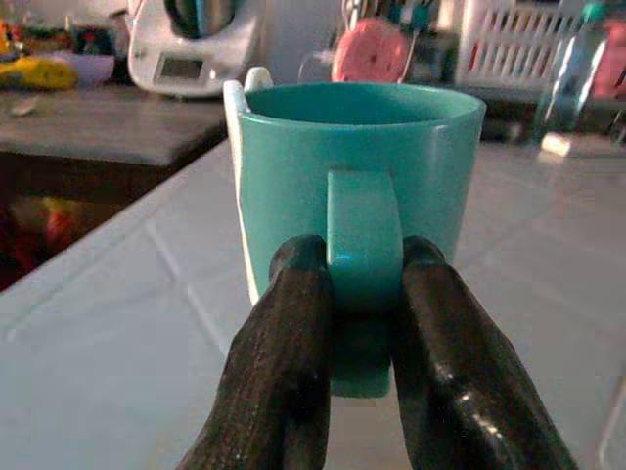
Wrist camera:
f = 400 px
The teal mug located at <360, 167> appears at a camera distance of 10 centimetres.
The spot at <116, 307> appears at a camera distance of 22 centimetres.
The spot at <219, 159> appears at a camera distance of 51 centimetres.
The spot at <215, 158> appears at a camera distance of 51 centimetres.
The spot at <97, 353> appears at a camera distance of 19 centimetres.
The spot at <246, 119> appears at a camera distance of 11 centimetres.
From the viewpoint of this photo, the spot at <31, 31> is 101 centimetres away.
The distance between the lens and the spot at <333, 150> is 10 centimetres.
